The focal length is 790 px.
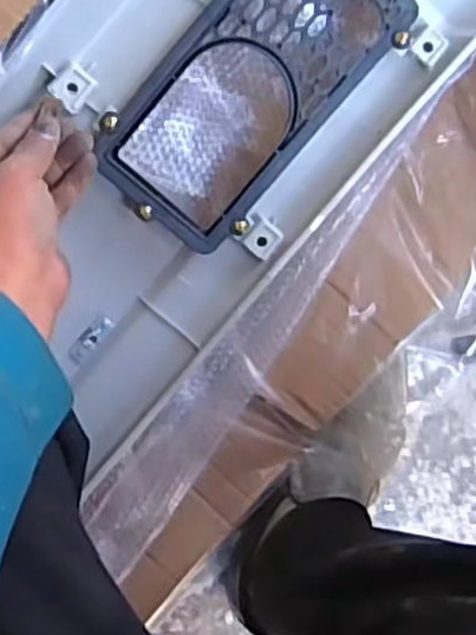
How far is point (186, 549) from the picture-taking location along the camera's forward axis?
0.658m

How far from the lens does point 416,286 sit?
0.642 meters

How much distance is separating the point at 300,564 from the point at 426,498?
20.7 centimetres

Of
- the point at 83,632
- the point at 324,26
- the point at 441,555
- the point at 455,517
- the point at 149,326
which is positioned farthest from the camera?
the point at 455,517

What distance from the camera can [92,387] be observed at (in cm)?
64.6

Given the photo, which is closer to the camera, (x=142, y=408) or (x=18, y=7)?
(x=18, y=7)

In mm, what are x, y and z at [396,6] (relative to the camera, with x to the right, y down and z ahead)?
(116, -228, 568)

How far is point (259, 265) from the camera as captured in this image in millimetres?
620

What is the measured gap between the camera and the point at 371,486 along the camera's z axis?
2.269 ft

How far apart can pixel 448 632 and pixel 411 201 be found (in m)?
0.335

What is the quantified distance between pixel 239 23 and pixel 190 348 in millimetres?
251

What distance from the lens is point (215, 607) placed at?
738mm

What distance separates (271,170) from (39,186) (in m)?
0.175

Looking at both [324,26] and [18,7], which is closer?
[18,7]

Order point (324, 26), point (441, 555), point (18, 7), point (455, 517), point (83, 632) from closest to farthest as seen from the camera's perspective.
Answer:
point (83, 632), point (18, 7), point (441, 555), point (324, 26), point (455, 517)

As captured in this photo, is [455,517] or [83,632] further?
[455,517]

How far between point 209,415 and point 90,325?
12.0cm

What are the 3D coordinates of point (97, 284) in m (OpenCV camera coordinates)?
(-0.113, -0.027, 0.635)

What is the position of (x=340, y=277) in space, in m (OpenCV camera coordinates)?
(0.082, -0.033, 0.637)

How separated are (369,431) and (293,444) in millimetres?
69

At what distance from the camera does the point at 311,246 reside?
63.6cm

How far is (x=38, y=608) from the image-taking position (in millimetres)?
426

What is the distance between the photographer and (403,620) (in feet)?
1.586
